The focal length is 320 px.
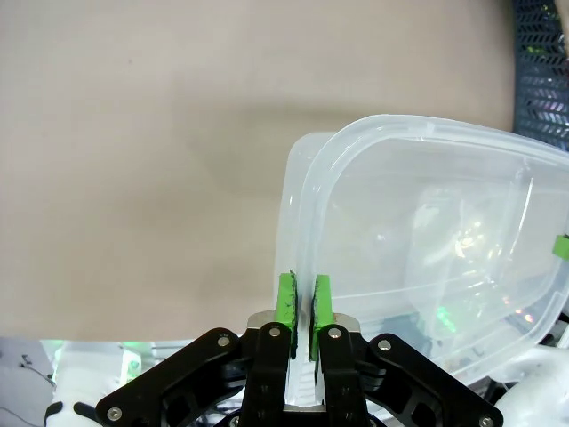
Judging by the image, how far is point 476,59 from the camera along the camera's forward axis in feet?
1.174

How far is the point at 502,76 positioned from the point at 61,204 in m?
0.615

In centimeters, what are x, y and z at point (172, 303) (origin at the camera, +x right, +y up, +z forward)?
(-13.7, -10.5, 37.0)

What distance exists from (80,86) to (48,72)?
0.045 m

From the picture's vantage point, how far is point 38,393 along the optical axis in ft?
4.466

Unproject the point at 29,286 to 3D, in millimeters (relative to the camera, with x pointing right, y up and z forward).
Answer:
(-322, -86, 311)

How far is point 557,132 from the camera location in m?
0.322

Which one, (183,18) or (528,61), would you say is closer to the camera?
(183,18)

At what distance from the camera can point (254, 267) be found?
38.1cm

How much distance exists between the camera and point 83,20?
0.236 m

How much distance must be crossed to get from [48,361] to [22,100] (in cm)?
50.5

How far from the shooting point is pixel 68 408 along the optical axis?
34.0cm

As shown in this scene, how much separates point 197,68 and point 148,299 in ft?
0.882

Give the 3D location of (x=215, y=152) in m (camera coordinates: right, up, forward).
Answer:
(-0.071, 0.068, 0.323)

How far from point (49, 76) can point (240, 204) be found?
0.838 ft

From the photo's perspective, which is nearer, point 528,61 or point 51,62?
point 51,62

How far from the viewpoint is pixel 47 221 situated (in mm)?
296

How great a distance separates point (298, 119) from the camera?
1.090ft

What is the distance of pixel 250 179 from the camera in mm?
342

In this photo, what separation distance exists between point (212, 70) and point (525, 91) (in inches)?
17.71

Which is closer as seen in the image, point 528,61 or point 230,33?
point 230,33
